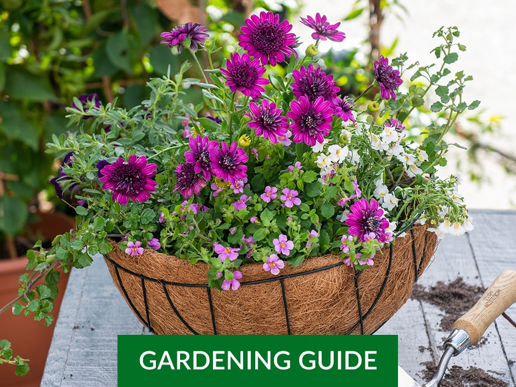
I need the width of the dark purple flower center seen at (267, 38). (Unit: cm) About 3.5 cm.
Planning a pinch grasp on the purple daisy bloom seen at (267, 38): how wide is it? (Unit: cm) Around 5.9 cm across.
